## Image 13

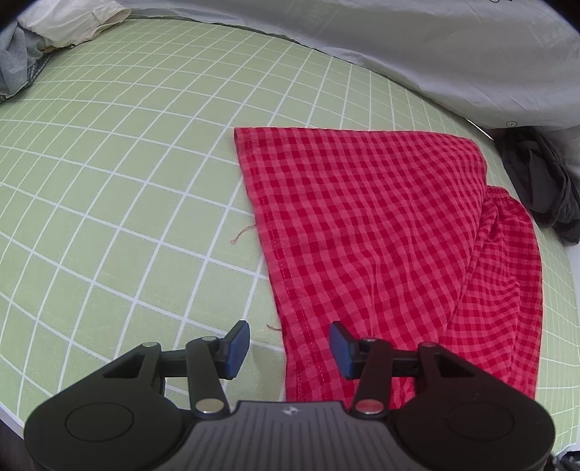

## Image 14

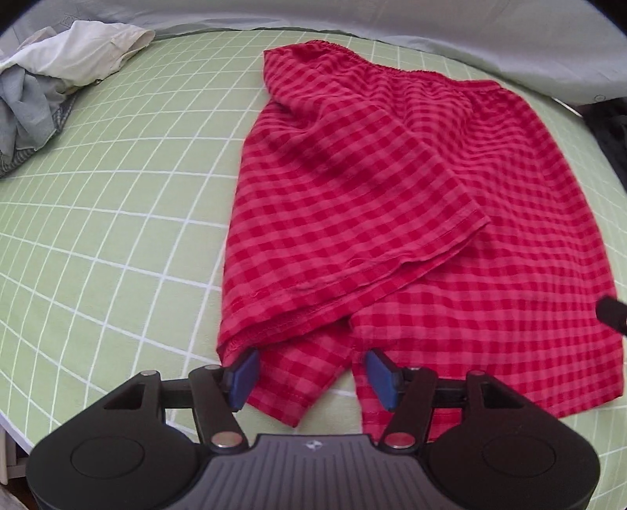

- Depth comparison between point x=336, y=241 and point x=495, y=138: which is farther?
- Probably point x=495, y=138.
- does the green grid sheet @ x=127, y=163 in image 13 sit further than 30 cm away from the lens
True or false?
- false
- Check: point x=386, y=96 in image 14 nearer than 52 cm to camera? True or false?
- true
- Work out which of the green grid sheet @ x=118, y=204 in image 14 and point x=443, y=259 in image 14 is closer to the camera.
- Closer: point x=443, y=259 in image 14
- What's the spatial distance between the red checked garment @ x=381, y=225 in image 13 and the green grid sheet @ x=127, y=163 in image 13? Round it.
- I get 24 cm.
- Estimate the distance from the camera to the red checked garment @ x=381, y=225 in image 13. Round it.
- The depth is 24 cm.
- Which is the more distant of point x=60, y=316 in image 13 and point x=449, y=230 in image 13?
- My answer is point x=449, y=230 in image 13.
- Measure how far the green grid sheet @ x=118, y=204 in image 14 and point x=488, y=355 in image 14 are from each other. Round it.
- I get 31 cm.
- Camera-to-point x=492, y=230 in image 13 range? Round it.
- Looks like 28 cm.
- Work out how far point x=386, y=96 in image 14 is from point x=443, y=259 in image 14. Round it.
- Around 19 cm, point to point.
